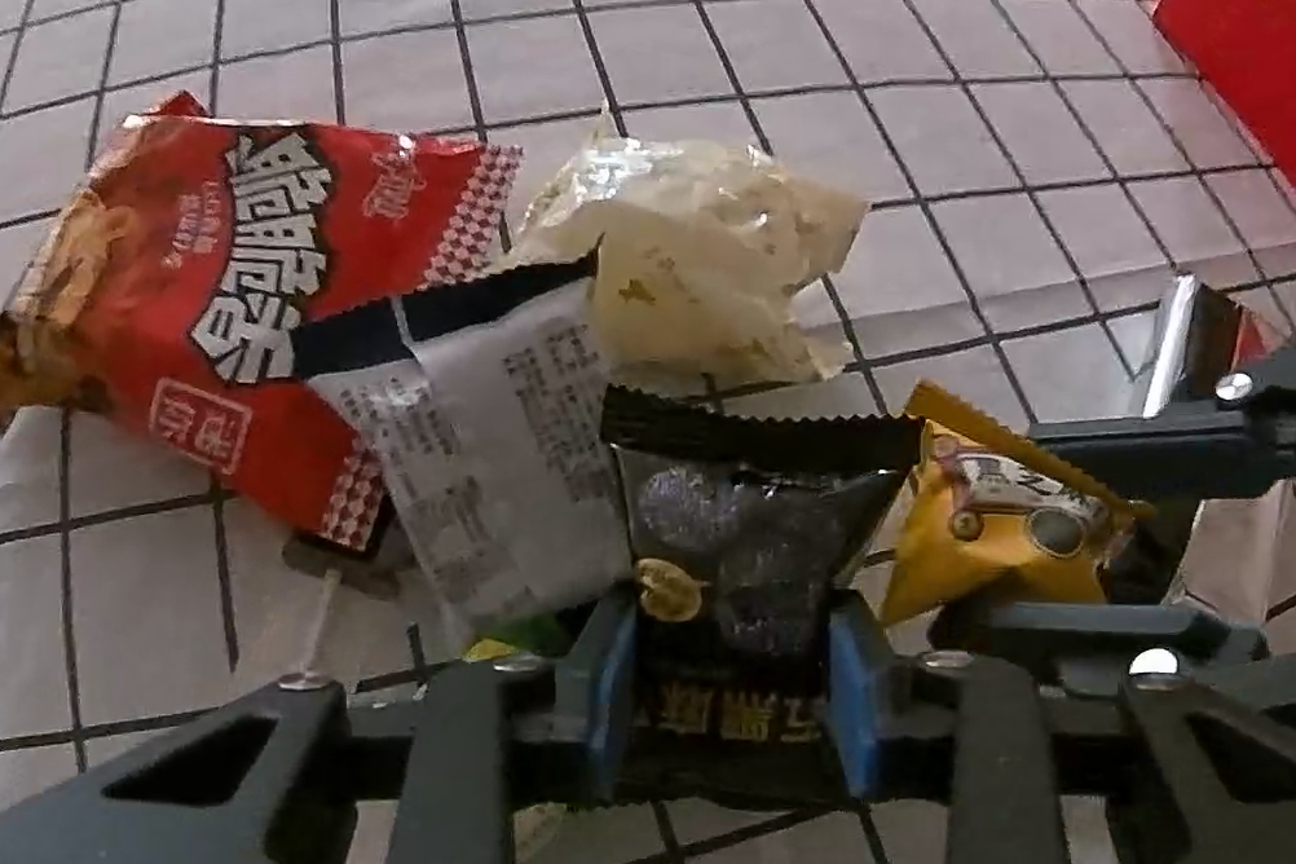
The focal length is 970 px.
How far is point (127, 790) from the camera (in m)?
0.068
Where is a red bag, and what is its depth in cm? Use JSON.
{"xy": [161, 303], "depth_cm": 17.1}
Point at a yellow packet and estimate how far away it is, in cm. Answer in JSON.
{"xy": [995, 502], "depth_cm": 17.0}
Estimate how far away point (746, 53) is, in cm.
28.6
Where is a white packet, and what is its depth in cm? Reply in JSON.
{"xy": [470, 391], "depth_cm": 17.0}
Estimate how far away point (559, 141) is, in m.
0.255
